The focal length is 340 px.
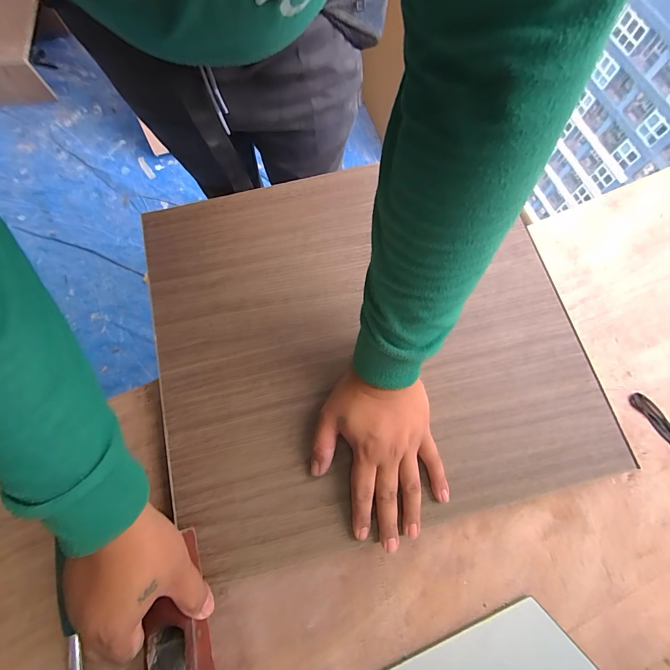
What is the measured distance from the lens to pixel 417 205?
21.0 cm

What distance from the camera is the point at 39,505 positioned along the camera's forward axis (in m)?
0.230

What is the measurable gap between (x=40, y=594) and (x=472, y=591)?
43.7 cm

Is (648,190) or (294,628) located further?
(648,190)

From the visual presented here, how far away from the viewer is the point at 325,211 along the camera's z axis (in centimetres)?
44.2

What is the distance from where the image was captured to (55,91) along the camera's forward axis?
1274mm

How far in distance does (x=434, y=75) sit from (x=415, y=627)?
1.474 feet

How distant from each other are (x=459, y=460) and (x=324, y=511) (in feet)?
0.490

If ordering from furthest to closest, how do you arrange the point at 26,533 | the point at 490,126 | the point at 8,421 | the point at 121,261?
the point at 121,261, the point at 26,533, the point at 8,421, the point at 490,126

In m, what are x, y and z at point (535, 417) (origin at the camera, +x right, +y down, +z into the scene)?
(0.216, 0.089, 0.367)

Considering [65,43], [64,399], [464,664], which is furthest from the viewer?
[65,43]

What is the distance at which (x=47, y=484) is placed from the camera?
0.772ft

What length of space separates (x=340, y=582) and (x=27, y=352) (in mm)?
340

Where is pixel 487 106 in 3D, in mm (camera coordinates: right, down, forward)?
(71, -106, 158)

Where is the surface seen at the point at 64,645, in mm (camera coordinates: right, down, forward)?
(-269, 308, 338)

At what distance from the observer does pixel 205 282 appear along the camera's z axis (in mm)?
415

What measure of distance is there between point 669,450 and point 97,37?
32.04 inches

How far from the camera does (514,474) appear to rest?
1.151 feet

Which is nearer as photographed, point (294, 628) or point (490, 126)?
point (490, 126)

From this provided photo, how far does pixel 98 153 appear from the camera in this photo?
4.014 ft

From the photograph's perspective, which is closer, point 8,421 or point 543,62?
point 543,62

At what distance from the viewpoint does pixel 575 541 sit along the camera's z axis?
353 millimetres

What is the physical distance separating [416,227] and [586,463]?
0.318 meters
